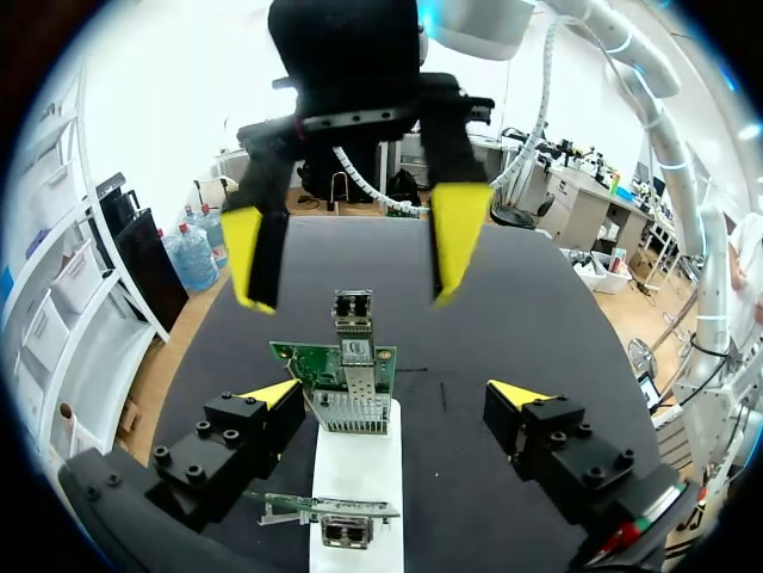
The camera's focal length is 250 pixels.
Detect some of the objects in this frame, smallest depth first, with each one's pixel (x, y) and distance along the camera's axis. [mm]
1. green circuit board: [317, 367], 129 mm
2. white rectangular stand: [348, 467], 184 mm
3. large plastic water bottle: [193, 253], 1238 mm
4. white desk: [581, 207], 1351 mm
5. large plastic water bottle: [210, 221], 1400 mm
6. white plastic bin: [591, 281], 1434 mm
7. black office chair: [502, 215], 1487 mm

